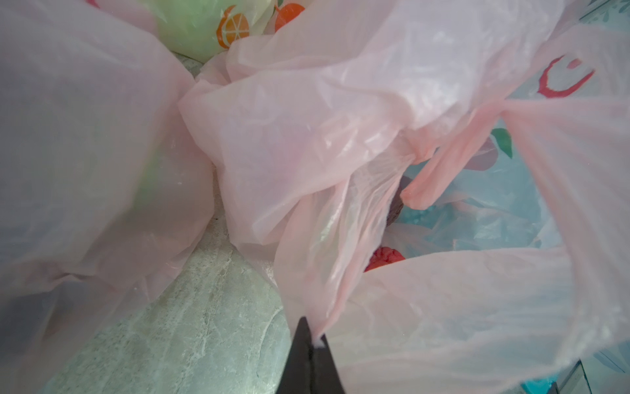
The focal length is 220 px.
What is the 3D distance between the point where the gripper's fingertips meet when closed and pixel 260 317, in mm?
116

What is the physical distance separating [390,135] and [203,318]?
18.3cm

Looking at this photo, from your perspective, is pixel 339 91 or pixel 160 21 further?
pixel 160 21

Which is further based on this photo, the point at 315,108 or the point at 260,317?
the point at 260,317

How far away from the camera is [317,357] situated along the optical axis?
0.070 meters

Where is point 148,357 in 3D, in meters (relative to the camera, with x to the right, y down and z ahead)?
(-0.112, 0.101, 0.152)

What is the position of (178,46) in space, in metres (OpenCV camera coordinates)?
(-0.115, -0.126, 0.193)

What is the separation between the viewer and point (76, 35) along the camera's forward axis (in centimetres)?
6.8

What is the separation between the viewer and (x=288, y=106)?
0.074 meters

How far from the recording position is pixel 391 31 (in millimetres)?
62

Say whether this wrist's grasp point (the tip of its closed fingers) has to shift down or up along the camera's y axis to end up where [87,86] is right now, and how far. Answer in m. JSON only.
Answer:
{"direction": "up", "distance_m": 0.086}

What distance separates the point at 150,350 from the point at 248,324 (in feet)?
0.224

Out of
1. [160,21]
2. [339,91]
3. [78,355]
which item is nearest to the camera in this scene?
[339,91]

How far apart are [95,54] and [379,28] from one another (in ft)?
0.295

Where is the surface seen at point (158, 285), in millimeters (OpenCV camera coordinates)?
(-112, 59, 162)

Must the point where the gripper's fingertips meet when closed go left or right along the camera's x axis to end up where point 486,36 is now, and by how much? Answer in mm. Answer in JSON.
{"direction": "right", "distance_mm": 56}

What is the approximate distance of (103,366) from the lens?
0.140 m

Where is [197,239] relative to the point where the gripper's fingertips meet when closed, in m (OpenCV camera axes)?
(-0.092, -0.021, 0.083)

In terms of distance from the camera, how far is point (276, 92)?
0.247 ft

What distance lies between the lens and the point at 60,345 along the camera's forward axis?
0.126 meters

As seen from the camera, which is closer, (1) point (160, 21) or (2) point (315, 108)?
(2) point (315, 108)

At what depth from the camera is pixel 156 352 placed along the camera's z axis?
154mm

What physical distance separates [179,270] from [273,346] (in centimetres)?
10.0

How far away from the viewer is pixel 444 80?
0.225 feet

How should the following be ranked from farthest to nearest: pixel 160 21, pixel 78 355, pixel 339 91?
pixel 160 21 → pixel 78 355 → pixel 339 91

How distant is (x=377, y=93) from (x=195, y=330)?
0.193 meters

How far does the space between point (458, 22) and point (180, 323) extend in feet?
0.720
